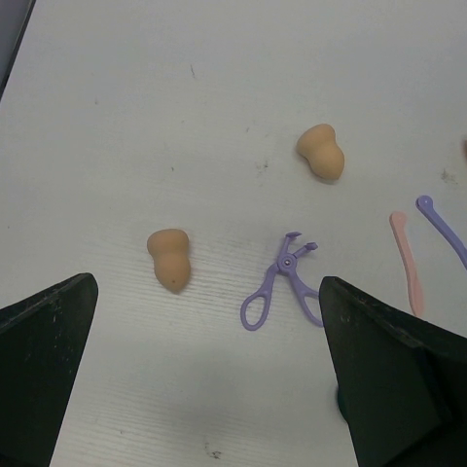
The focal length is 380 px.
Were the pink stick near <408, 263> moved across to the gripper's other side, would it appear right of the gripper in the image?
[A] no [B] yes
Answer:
[A] no
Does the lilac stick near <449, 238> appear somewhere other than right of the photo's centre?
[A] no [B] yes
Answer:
[A] no
